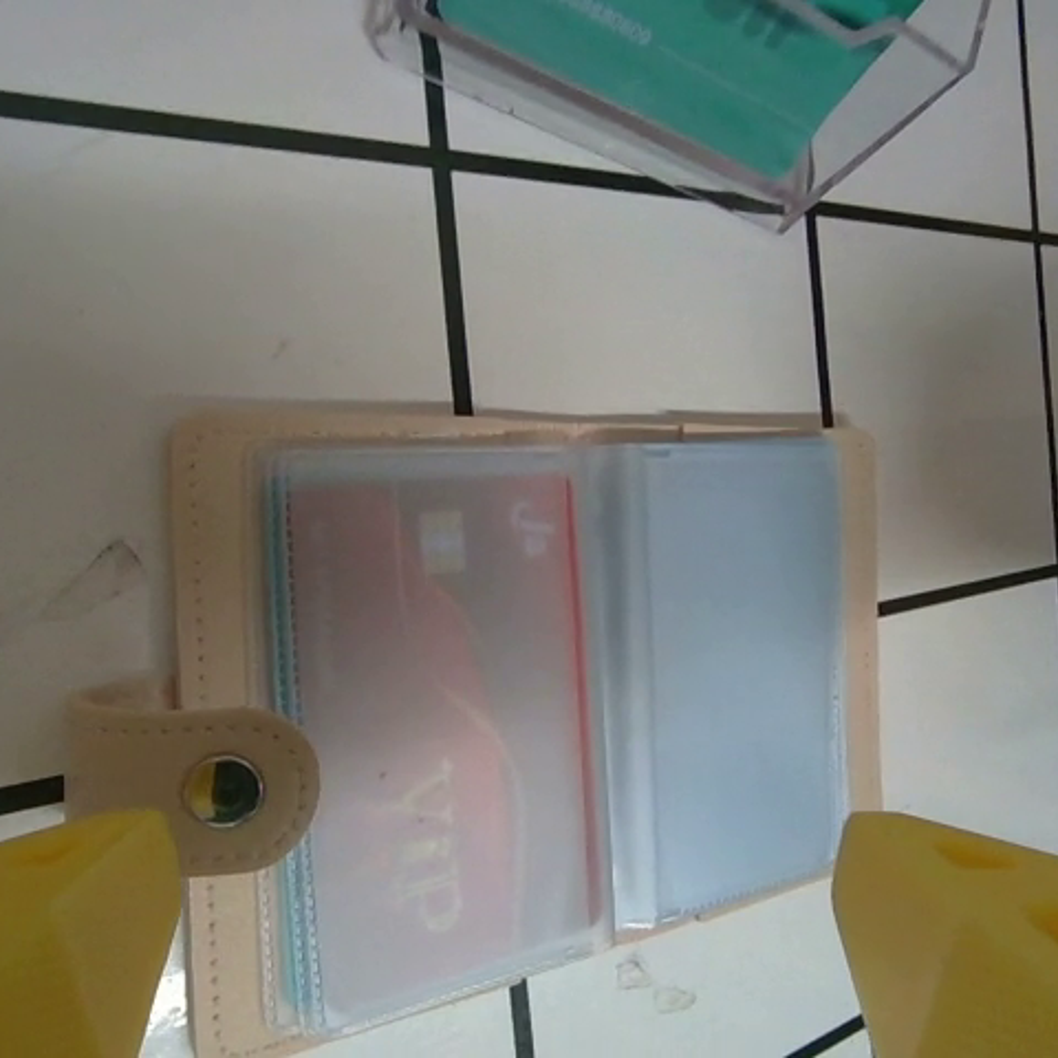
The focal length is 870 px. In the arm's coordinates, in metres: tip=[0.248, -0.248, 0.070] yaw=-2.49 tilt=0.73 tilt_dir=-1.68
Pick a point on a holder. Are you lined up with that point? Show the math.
Holder: pixel (212, 552)
Spot straight below the gripper: (323, 758)
Offset right in the picture ~ -0.017 m
Offset up in the picture ~ 0.033 m
Picture right, in the arm's axes = (cos(yaw), sin(yaw)) = (cos(-2.49), sin(-2.49)) = (-0.795, -0.606)
Picture up, in the arm's axes = (-sin(yaw), cos(yaw)) = (0.606, -0.795)
Move = offset right * picture right + offset up * picture up = -0.017 * (-0.795, -0.606) + 0.033 * (0.606, -0.795) = (0.034, -0.016) m
Goal = tip + move = (0.248, -0.248) + (0.034, -0.016) = (0.282, -0.264) m
Distance to move = sqrt(0.034**2 + (-0.016)**2) = 0.038 m
Lined up (within 0.02 m)? 0.038 >= 0.02, so no
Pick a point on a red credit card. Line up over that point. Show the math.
Red credit card: pixel (433, 728)
Spot straight below the gripper: (323, 758)
Offset right in the picture ~ 0.019 m
Offset up in the picture ~ 0.003 m
Picture right, in the arm's axes = (cos(yaw), sin(yaw)) = (cos(-2.49), sin(-2.49)) = (-0.795, -0.606)
Picture up, in the arm's axes = (-sin(yaw), cos(yaw)) = (0.606, -0.795)
Move = offset right * picture right + offset up * picture up = 0.019 * (-0.795, -0.606) + 0.003 * (0.606, -0.795) = (-0.013, -0.014) m
Goal = tip + move = (0.248, -0.248) + (-0.013, -0.014) = (0.235, -0.262) m
Distance to move = sqrt((-0.013)**2 + (-0.014)**2) = 0.019 m
Lined up before moving (within 0.02 m)? 0.019 < 0.02, so yes
